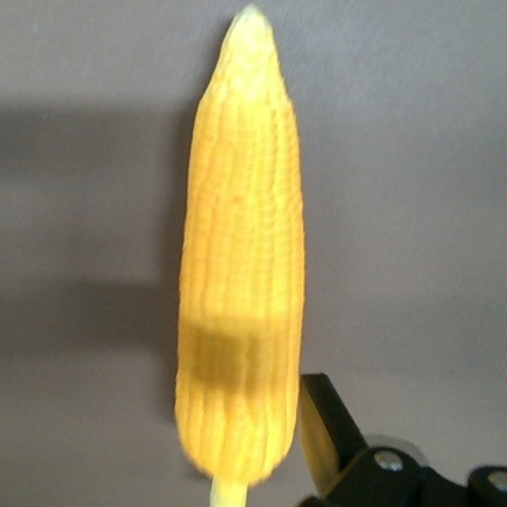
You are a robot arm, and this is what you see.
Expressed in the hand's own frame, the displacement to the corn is 32 mm to the right, 29 mm up and 22 mm forward.
